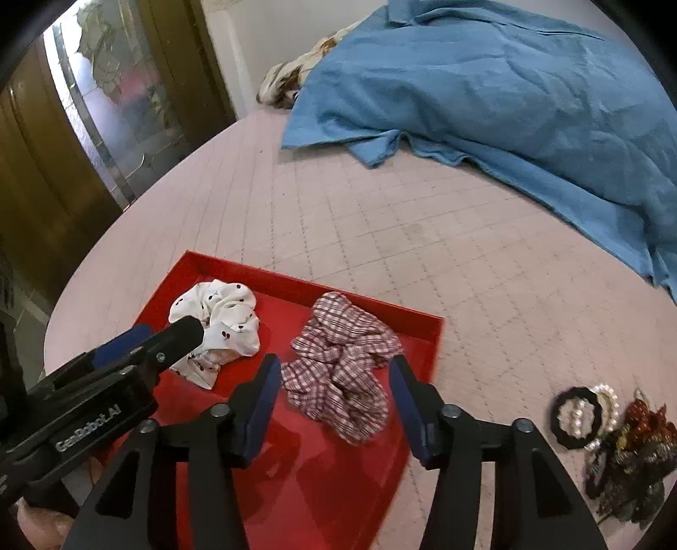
Q1. Looking at this photo, which side of the white cherry-print scrunchie at (x=220, y=321) holds the red plaid scrunchie at (x=338, y=368), left or right?
A1. right

Q2. With the camera turned upside down around its lens axis, which side of the red plaid scrunchie at (x=338, y=368) would the white cherry-print scrunchie at (x=220, y=321) be on, right or left?
A2. right

